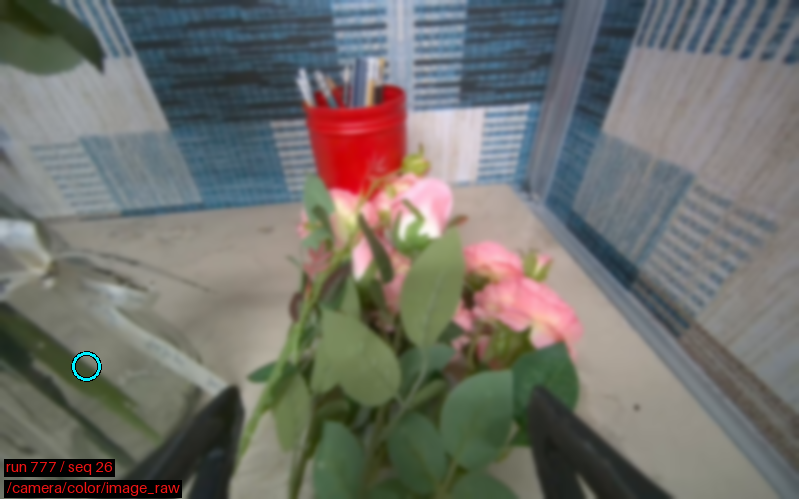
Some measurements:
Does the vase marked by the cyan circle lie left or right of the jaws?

Left

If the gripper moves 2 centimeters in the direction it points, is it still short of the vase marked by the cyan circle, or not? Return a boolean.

True

